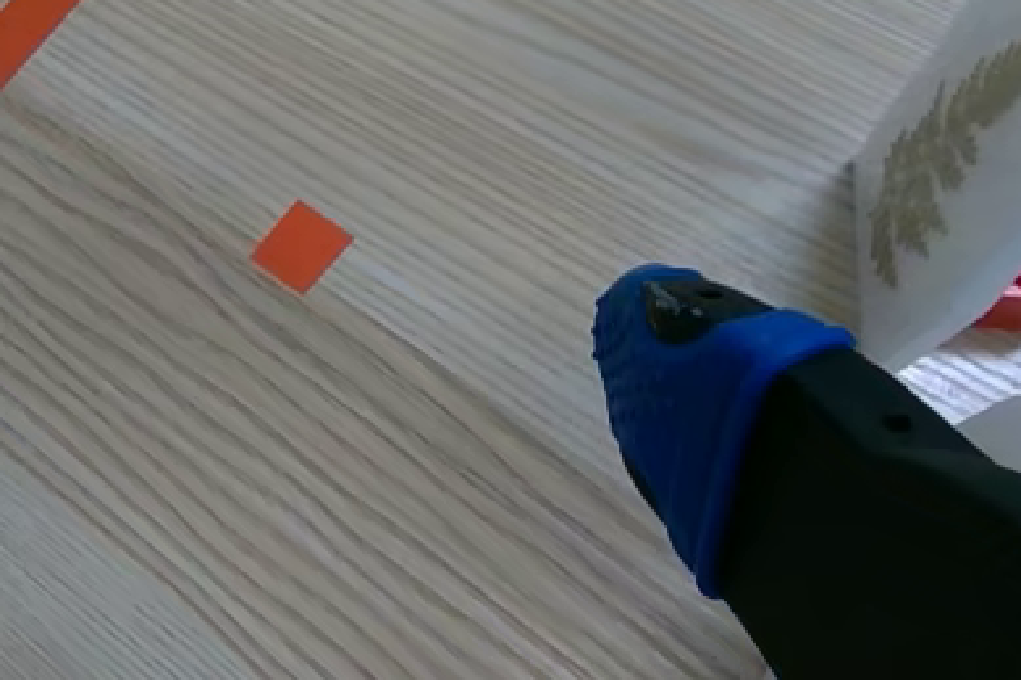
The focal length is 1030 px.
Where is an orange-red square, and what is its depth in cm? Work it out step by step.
Pixel: (300, 248)
Edges: (277, 276), (325, 218)
Size in the image = √((325 - 277)² + (276 - 218)²) = 75 px
Actual size ≈ 2.0 cm
Depth = focal length · actual size / size in the image = 1030 · 2.0 / 75 = 27.5 cm
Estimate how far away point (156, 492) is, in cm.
24.8
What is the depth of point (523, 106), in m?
0.27
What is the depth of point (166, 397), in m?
0.26
